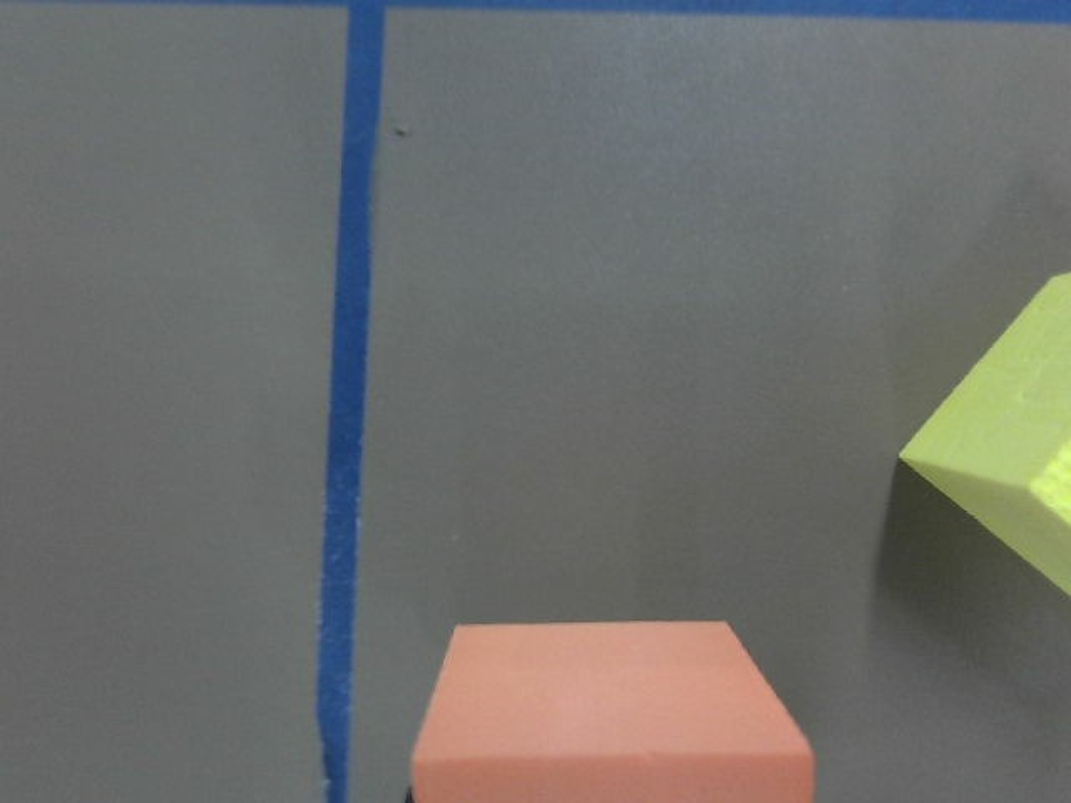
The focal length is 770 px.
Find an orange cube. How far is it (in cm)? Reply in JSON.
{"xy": [611, 711], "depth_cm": 11.8}
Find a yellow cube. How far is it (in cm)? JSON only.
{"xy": [1003, 462], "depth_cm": 15.2}
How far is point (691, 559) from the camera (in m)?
0.208
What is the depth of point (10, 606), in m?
0.223
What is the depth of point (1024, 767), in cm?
20.4
